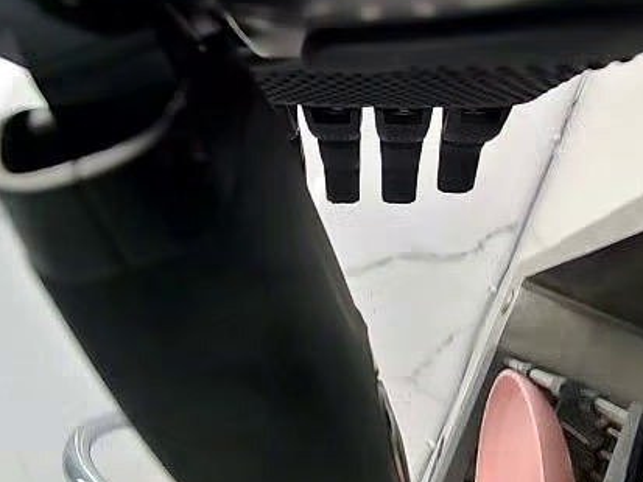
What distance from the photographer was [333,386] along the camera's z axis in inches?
2.70

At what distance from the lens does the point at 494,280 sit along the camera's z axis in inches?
22.32

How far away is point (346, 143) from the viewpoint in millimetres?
143

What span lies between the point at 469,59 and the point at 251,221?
3.5 centimetres

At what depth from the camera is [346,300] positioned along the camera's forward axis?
0.074m

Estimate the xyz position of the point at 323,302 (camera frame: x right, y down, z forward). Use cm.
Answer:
(0.0, 0.9, 6.6)

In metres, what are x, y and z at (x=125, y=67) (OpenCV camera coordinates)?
(-0.021, -0.019, 0.053)

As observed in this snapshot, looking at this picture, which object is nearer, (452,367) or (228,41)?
(228,41)

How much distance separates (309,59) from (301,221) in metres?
0.021

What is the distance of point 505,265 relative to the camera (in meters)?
0.567

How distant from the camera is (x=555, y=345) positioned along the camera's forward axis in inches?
15.88

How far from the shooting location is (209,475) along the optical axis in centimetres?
6.9

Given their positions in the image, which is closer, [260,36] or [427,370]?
[260,36]

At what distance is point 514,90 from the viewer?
7.3 centimetres

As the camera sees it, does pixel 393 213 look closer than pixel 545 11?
No

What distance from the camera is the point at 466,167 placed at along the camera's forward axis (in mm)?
148

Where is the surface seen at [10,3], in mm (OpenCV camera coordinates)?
(-31, -24, 50)

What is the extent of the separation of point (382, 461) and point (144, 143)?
0.062 meters

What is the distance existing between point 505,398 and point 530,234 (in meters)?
0.264

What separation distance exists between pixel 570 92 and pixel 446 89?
0.605m

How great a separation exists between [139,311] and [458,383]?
22.23 inches
